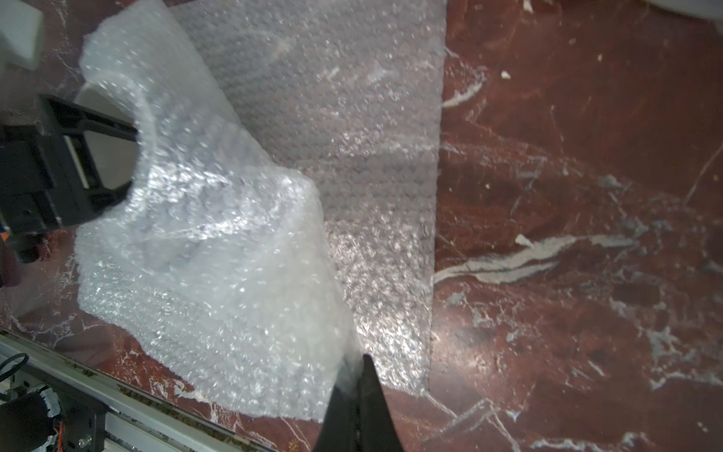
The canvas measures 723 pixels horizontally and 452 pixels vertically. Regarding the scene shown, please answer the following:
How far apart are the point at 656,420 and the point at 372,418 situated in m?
0.192

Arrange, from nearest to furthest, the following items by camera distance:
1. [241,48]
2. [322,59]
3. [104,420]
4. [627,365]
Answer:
[627,365]
[322,59]
[241,48]
[104,420]

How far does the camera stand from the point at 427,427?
18.3 centimetres

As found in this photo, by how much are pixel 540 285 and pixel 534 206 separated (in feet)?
0.154

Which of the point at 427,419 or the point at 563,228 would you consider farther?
the point at 427,419

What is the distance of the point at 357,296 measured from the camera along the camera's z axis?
19.8cm

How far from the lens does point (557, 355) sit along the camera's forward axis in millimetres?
158

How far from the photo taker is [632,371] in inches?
5.77

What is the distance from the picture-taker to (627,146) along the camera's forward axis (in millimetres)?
146

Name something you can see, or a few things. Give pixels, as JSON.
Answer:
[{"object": "bubble wrap", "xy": [218, 254]}]

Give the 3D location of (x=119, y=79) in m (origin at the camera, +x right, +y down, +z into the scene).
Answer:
(-0.134, -0.076, 0.144)

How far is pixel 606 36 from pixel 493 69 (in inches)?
2.35

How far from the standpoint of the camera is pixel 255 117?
0.744 feet

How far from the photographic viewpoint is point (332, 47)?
202 mm

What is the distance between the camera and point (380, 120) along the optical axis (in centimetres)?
19.0

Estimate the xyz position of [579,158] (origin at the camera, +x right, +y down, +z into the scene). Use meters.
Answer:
(0.136, -0.036, 0.153)

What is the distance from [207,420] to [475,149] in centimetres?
33.8
